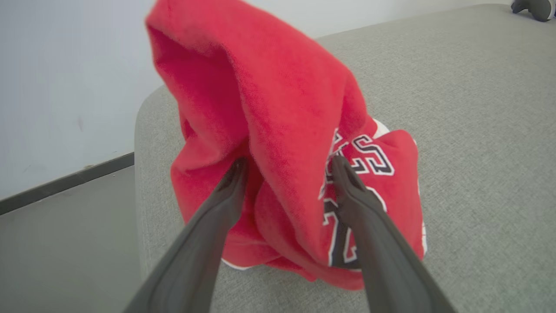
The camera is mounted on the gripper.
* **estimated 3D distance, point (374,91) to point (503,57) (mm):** 252
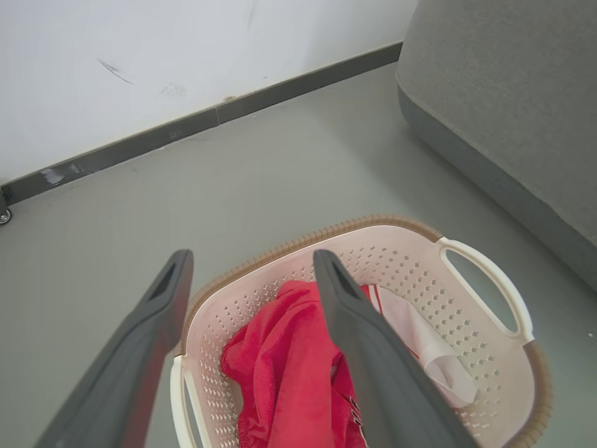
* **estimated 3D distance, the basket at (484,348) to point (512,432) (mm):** 86
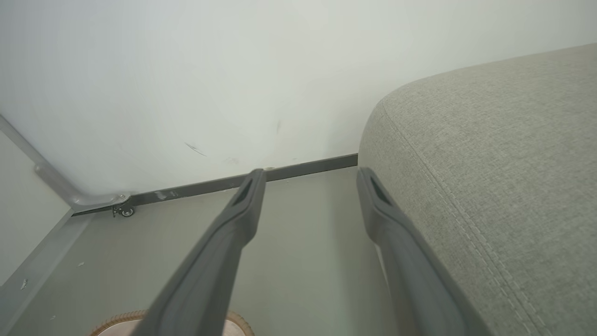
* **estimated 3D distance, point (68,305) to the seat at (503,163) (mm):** 968
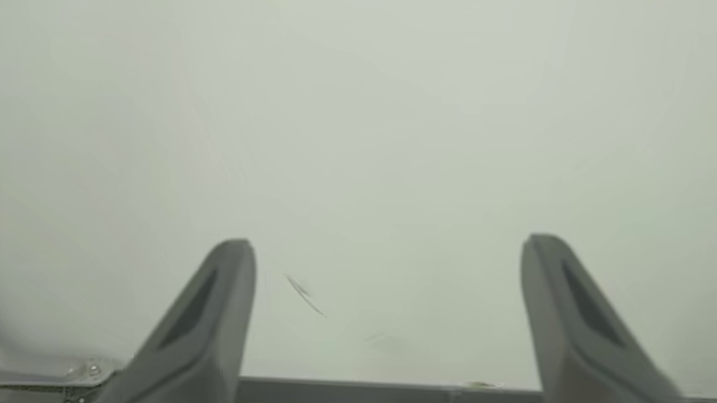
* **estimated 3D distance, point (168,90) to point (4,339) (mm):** 515
